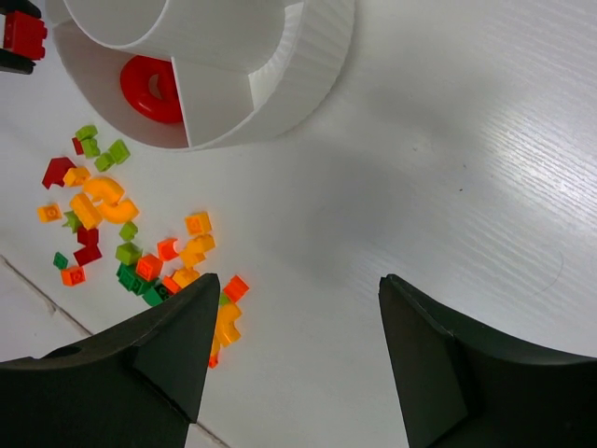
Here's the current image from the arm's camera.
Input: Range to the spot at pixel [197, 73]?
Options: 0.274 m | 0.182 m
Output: 0.182 m
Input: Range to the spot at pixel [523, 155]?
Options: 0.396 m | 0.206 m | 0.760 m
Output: 0.206 m
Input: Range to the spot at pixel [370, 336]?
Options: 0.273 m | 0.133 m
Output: 0.273 m
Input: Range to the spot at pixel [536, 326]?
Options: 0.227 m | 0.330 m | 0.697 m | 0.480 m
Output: 0.227 m
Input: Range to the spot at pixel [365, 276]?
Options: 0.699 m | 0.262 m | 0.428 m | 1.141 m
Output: 0.262 m
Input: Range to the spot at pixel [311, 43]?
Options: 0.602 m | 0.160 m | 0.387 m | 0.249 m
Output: 0.160 m
